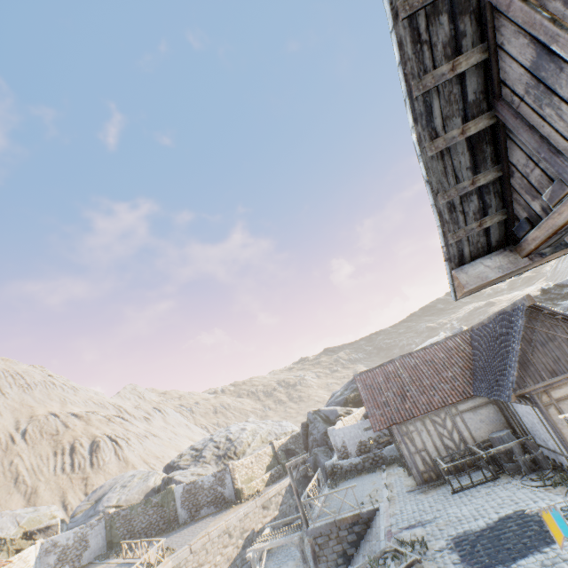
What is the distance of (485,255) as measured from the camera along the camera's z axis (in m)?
2.96

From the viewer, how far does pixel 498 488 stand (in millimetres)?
11227

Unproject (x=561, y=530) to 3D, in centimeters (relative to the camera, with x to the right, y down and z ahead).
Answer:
(422, 375, 432)

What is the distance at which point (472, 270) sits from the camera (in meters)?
2.92

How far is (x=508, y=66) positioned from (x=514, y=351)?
12.1m

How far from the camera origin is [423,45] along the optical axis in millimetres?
2119

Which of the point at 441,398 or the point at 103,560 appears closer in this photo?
the point at 441,398

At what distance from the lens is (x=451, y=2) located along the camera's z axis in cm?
202

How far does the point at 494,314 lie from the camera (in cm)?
1373

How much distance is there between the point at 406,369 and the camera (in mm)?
17531

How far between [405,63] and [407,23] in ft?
0.77

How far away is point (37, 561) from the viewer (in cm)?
2477

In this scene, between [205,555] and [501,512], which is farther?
[205,555]

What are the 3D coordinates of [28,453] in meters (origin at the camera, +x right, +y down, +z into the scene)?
(-45.60, 30.37, 50.75)

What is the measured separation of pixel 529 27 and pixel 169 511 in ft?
116

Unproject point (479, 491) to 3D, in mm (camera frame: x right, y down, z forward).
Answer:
(7973, 8443, 11570)

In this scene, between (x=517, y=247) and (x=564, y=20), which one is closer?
(x=564, y=20)

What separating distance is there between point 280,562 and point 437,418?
51.4 ft

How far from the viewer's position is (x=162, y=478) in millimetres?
30672

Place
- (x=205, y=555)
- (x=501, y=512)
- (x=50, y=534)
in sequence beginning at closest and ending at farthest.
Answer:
(x=501, y=512) < (x=205, y=555) < (x=50, y=534)

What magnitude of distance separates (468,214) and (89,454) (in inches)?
2737

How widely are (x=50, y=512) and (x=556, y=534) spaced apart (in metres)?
44.5

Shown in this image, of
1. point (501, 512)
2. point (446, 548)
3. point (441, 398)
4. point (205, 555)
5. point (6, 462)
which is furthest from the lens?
point (6, 462)
